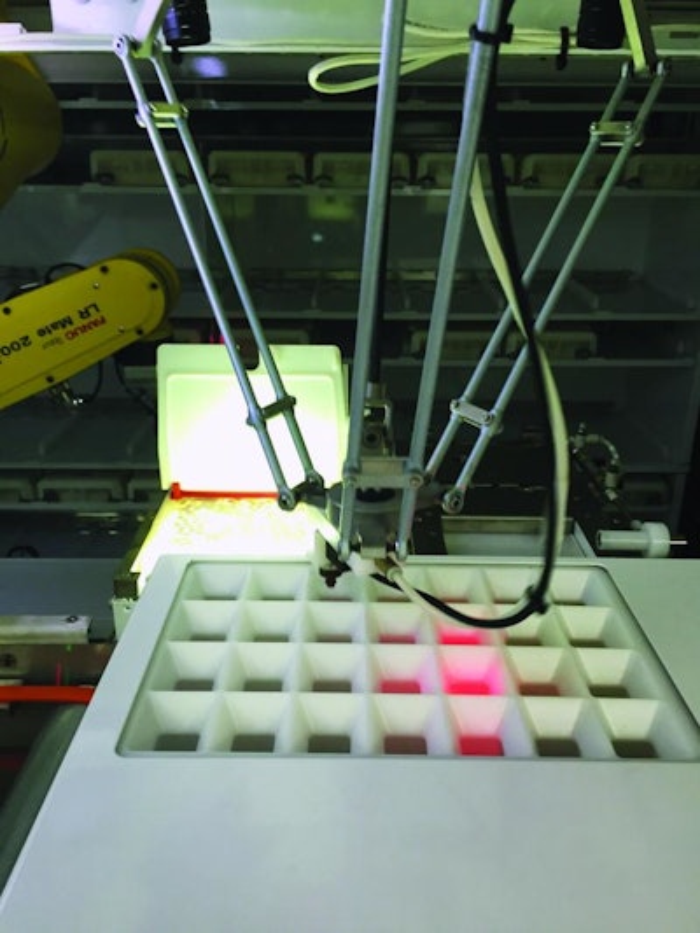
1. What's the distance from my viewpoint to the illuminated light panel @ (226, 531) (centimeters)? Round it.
168 centimeters.
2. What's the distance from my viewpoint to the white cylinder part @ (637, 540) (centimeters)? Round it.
157 centimeters.
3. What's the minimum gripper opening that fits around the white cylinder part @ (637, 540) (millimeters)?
39 millimeters.
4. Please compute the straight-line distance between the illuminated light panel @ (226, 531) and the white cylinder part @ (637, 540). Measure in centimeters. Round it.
53 centimeters.
